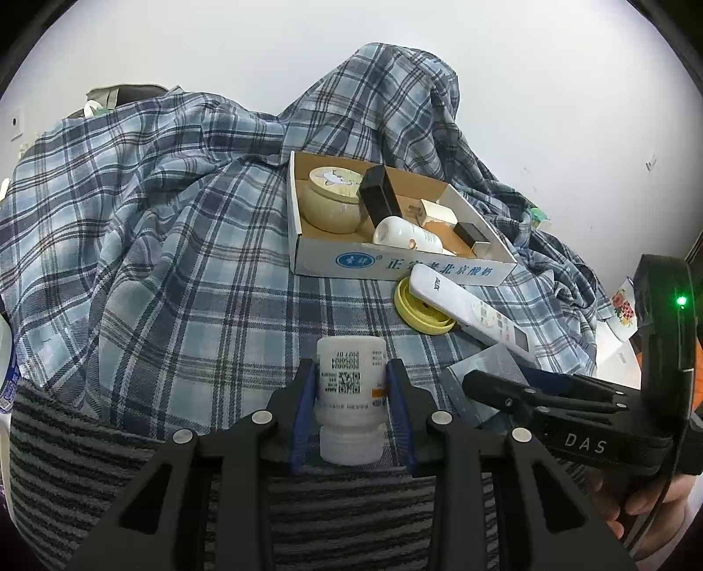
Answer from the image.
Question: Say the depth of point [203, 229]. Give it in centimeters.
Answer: Approximately 20.7 centimeters

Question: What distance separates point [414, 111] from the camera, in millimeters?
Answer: Approximately 297 millimeters

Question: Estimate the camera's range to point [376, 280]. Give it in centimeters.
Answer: Approximately 23.6 centimeters

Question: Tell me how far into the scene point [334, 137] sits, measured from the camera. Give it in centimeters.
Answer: Approximately 30.7 centimeters

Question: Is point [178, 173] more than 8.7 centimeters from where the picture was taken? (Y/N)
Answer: Y

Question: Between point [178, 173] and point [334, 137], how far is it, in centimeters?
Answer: Approximately 19.7 centimeters

